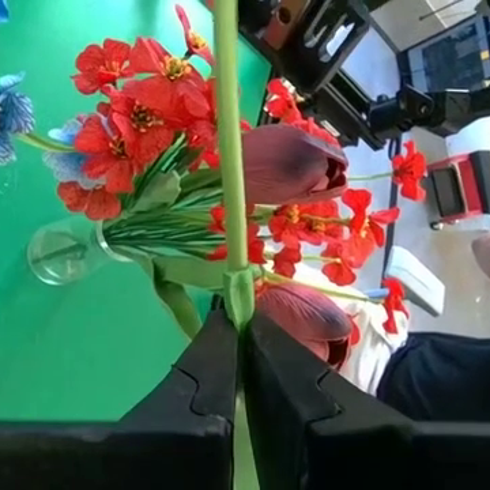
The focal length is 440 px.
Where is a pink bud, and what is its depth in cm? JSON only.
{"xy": [296, 165], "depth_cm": 17.1}
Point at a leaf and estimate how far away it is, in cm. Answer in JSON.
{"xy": [159, 195], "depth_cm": 22.9}
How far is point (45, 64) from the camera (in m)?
0.46
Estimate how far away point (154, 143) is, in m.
0.19
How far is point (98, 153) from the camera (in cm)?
19.2
